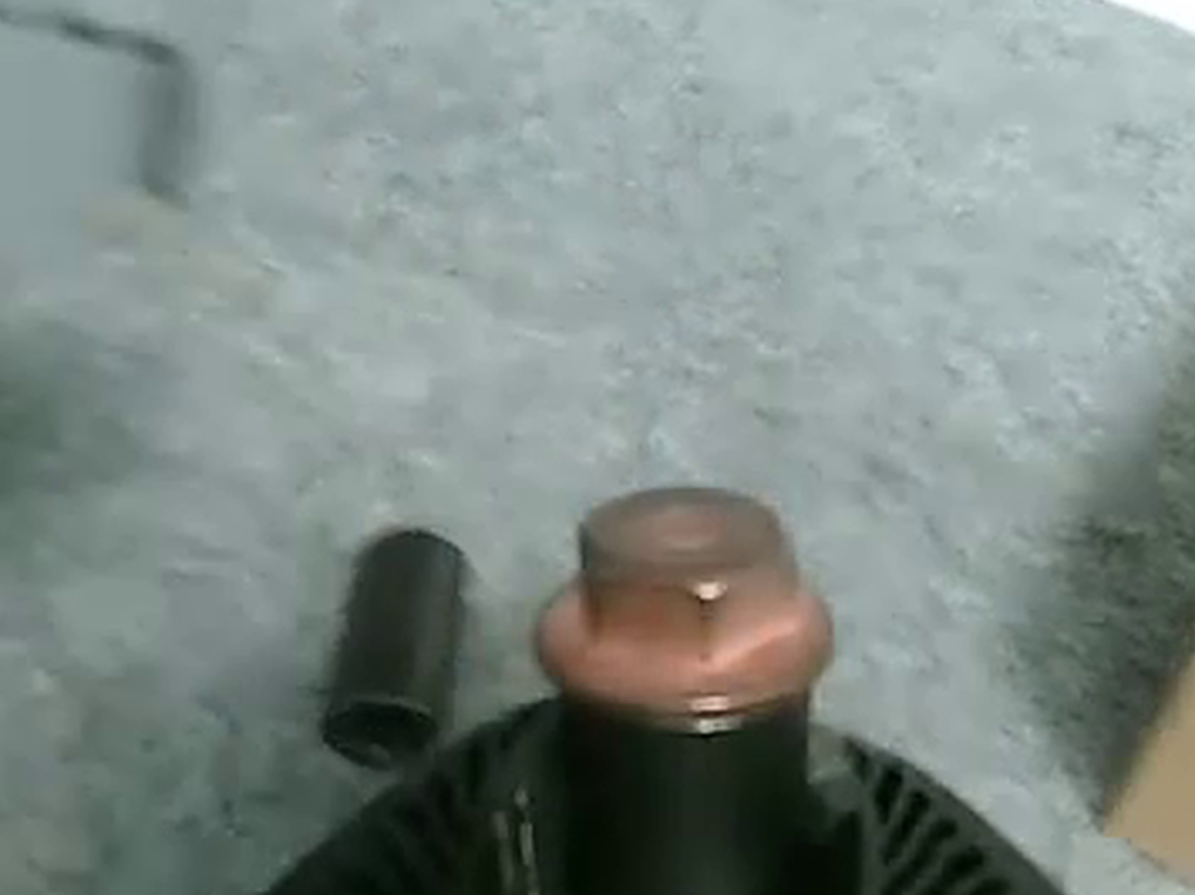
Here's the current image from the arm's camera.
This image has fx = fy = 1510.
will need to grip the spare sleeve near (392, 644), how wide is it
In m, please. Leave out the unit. 0.017
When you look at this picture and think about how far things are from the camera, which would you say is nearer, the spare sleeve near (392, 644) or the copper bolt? copper bolt
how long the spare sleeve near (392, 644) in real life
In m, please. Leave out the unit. 0.039
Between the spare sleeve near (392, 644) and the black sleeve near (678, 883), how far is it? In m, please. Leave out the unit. 0.134
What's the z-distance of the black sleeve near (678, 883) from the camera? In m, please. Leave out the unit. 0.103
